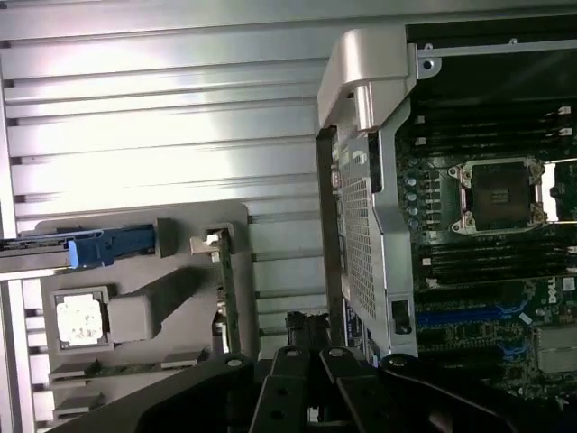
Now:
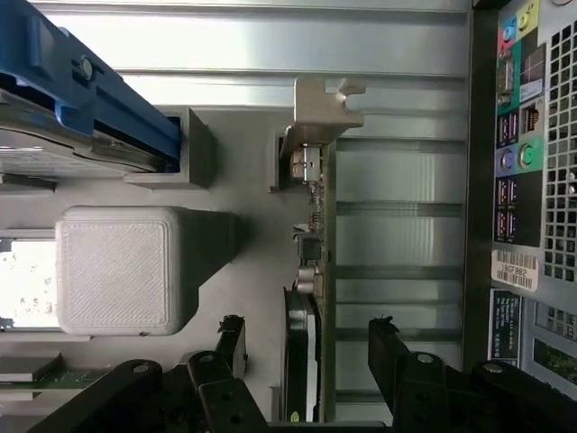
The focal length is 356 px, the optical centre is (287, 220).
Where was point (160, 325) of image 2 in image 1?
[146, 337]
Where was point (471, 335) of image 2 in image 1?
[335, 326]
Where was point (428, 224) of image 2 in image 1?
[308, 262]
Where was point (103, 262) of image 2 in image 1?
[125, 318]
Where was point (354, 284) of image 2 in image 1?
[268, 301]
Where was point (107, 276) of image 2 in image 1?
[127, 322]
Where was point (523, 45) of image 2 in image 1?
[337, 165]
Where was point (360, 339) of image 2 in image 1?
[274, 334]
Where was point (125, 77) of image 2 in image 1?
[119, 191]
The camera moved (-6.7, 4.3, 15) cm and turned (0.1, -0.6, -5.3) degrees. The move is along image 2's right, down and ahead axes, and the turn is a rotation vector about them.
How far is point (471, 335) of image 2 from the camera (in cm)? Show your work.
Same point in image 1: (335, 326)
Lens distortion: small
Corrected for the turn = (335, 326) rotated by (-0.1, 0.6, 5.3) degrees = (329, 331)
Parallax in x = 329 - 471 = -142 px
Pixels from centre = 329 - 287 = 42 px
Depth = (focal length · move right - pixels from centre · move ahead) / parallax = (356 · (-6.7) - 42 · 15) / (-142) = (-2385.2 - 630) / (-142) = -3015.2 / (-142) = 21.2 cm
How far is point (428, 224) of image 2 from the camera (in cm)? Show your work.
Same point in image 1: (308, 262)
Lens distortion: small
Corrected for the turn = (308, 262) rotated by (-0.1, 0.6, 5.3) degrees = (308, 265)
Parallax in x = 308 - 428 = -120 px
Pixels from centre = 308 - 287 = 21 px
Depth = (focal length · move right - pixels from centre · move ahead) / parallax = (356 · (-6.7) - 21 · 15) / (-120) = (-2385.2 - 315) / (-120) = -2700.2 / (-120) = 22.5 cm
